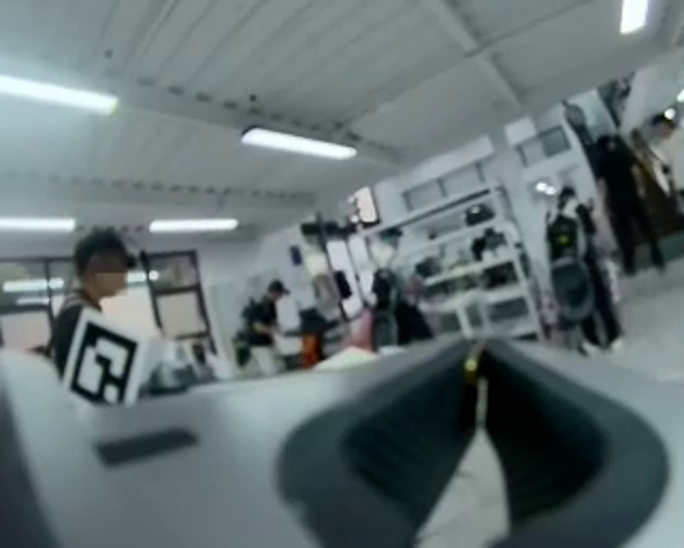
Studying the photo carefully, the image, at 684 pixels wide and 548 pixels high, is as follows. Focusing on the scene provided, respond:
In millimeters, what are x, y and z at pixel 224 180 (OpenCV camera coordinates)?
(-1604, -1158, 4393)

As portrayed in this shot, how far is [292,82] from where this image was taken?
250.9 centimetres

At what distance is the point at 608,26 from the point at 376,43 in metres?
2.388

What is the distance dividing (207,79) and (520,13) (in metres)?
2.572

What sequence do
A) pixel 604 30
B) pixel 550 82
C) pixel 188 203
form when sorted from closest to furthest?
pixel 604 30 → pixel 550 82 → pixel 188 203

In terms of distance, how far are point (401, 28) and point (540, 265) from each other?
3002 mm

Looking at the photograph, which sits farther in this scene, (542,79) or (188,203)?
(188,203)

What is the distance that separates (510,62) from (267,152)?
2.932 meters

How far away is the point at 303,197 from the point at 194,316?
3.055m

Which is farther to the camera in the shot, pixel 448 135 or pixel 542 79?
pixel 448 135

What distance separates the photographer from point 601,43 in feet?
6.567

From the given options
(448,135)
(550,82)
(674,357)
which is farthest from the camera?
(448,135)

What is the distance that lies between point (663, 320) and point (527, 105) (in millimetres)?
2962

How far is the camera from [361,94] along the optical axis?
2.848m

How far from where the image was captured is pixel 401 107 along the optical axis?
3.187 meters

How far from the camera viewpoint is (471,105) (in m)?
3.324

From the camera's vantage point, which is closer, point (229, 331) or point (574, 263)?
point (574, 263)

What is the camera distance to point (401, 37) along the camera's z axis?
2031mm

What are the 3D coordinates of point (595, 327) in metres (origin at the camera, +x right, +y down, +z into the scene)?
(1.981, 0.571, 2.118)

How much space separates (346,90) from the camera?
275.1 centimetres

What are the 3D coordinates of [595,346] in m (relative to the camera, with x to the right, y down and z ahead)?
(2.012, 0.752, 2.168)

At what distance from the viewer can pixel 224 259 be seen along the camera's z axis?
630.7cm

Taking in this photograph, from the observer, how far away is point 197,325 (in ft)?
21.068
